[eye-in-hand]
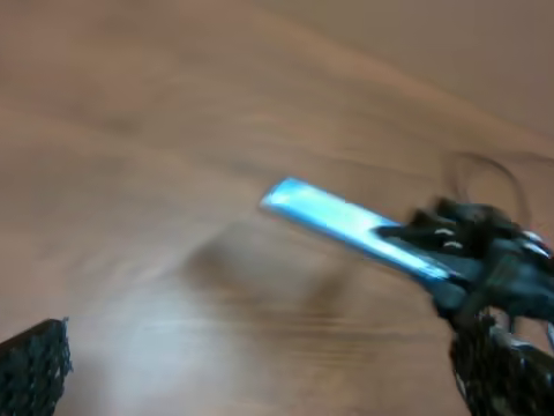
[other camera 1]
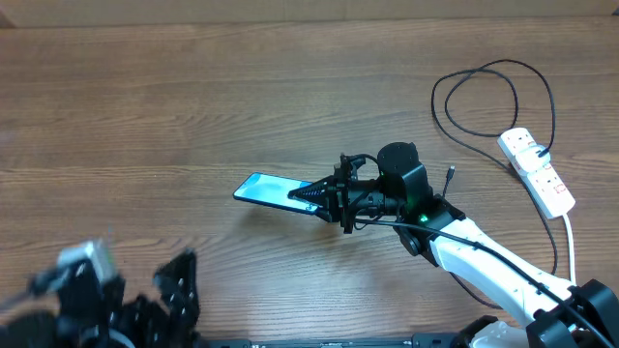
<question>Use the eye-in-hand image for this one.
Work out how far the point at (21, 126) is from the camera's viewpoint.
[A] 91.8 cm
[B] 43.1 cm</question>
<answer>B</answer>
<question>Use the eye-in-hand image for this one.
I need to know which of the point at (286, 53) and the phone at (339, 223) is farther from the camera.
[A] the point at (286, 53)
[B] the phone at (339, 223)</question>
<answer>A</answer>
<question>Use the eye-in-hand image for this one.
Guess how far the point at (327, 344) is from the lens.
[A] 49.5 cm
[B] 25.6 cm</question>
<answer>A</answer>
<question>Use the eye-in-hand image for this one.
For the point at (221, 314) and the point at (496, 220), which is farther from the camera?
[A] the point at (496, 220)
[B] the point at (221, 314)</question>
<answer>B</answer>
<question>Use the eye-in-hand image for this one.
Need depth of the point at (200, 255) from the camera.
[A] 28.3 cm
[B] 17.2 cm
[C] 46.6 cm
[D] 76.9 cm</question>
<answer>C</answer>
